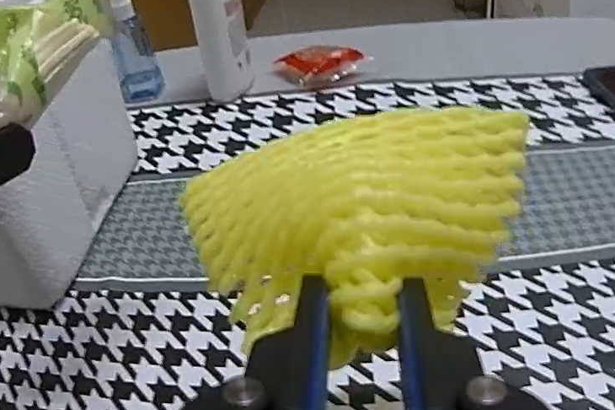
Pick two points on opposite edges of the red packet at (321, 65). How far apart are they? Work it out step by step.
True span ≈ 9.0 cm
Edges: (277, 73), (364, 58)
Span in pixels = sqrt((364 - 277)^2 + (73 - 58)^2) = 88 px
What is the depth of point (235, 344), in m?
0.250
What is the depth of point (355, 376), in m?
0.231
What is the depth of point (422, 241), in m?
0.118
